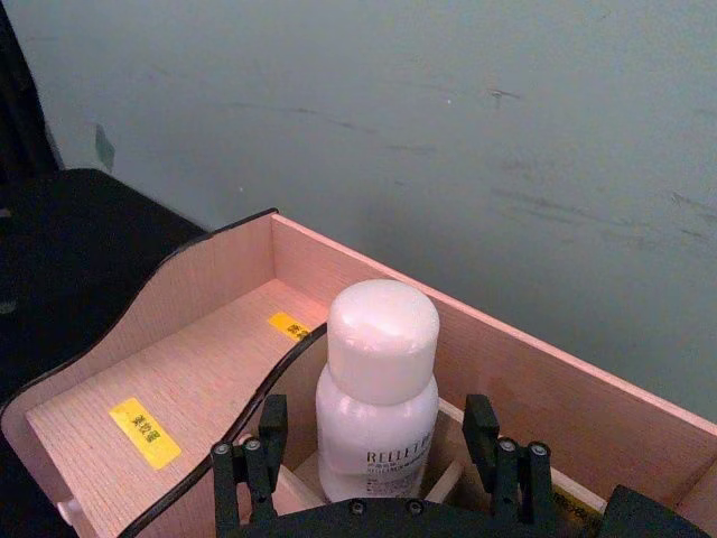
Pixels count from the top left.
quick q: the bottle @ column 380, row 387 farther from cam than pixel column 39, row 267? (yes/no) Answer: no
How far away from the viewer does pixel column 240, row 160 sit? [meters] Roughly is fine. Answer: 0.46 meters
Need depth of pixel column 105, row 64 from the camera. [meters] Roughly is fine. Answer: 0.56 meters
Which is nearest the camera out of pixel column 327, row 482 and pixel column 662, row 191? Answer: pixel column 327, row 482
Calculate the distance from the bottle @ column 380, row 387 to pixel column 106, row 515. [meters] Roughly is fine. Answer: 0.14 meters
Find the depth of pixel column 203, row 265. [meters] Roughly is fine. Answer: 0.28 meters
